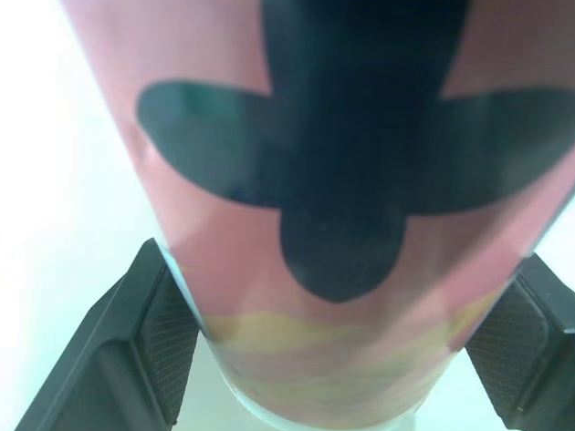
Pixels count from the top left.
Q: camera to the spot at 227,368 distance pls
Use metres. Digits only.
A: 0.073
Q: So how far away from us is the spot at 388,394 in this picture (metres)? Digits only.
A: 0.066
Q: Along the viewing direction, how far away is the spot at 410,395 (metres)? Digits only.
A: 0.070
Q: The spot at 476,365 closer than 0.2 m to the lens?
A: yep
